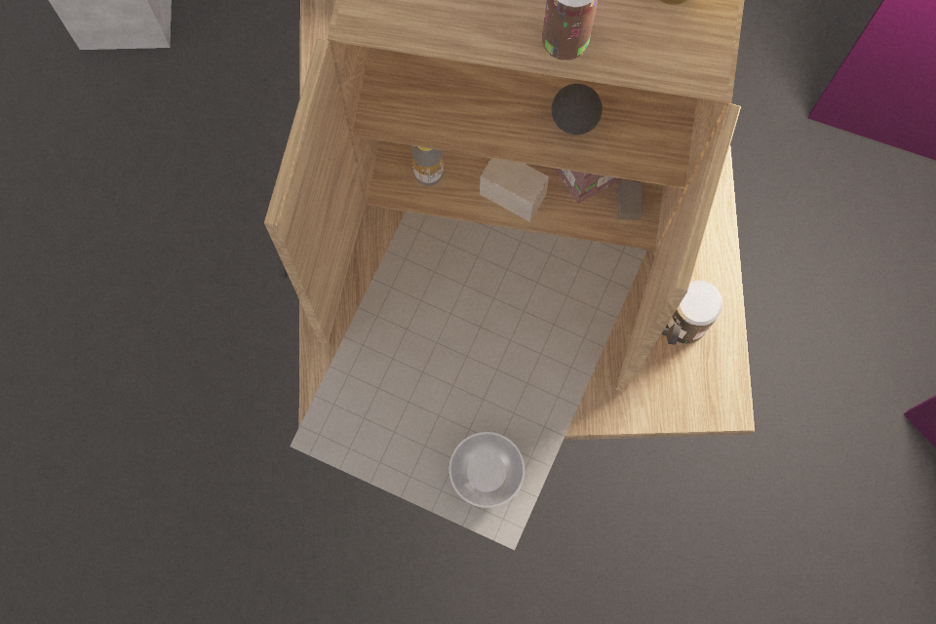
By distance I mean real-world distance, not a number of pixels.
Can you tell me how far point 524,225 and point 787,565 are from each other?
43.09 inches

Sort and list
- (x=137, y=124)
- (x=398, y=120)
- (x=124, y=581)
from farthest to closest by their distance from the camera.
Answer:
(x=137, y=124), (x=124, y=581), (x=398, y=120)

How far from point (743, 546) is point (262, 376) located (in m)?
1.059

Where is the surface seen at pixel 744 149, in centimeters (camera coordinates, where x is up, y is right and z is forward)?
(35.9, 61.2, 291.0)

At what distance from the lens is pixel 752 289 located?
111.42 inches

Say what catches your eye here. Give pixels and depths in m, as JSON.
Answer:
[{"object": "ball", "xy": [576, 109], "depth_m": 1.687}, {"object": "can", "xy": [697, 311], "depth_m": 1.856}]

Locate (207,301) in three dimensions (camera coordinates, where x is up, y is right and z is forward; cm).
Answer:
(2.2, -55.9, 281.7)

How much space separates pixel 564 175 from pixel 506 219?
0.111 meters

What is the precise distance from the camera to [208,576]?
105.22 inches

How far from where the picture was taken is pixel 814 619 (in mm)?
2657

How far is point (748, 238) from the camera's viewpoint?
2.859 meters

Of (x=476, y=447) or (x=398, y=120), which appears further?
(x=476, y=447)

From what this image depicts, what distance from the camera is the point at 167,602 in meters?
2.660

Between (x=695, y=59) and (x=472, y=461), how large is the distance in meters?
0.717

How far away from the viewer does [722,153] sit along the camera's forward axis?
144.2 cm

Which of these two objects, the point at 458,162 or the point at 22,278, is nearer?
the point at 458,162

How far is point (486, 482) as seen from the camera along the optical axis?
6.272 feet

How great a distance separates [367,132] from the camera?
5.729 ft
